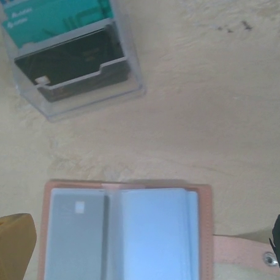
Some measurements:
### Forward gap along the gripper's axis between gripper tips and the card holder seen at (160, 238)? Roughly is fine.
approximately 3 in

